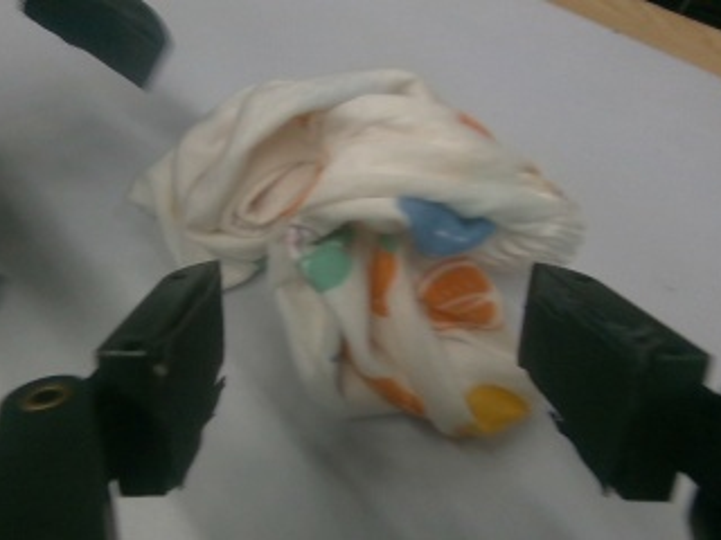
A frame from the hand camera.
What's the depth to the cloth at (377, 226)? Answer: 11.8 centimeters
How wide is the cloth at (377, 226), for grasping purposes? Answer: 7.6 centimeters
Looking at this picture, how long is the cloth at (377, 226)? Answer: 12.0 centimeters
